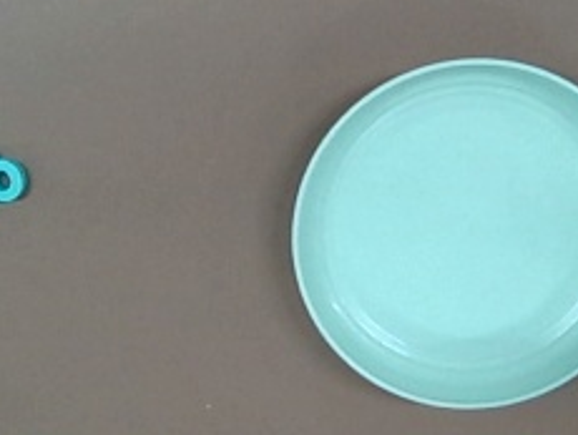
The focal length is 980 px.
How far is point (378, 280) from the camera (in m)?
0.561
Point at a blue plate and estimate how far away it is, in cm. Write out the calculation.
Location: (473, 230)
Opposite edges: (473, 61), (473, 408)
Size in pixels = 408 − 61 = 347 px
Actual size ≈ 19.7 cm
Distance from the camera = focal length × actual size ÷ size in pixels = 980 × 19.7 ÷ 347 = 55.6 cm
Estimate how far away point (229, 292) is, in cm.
57.3
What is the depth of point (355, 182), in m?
0.546
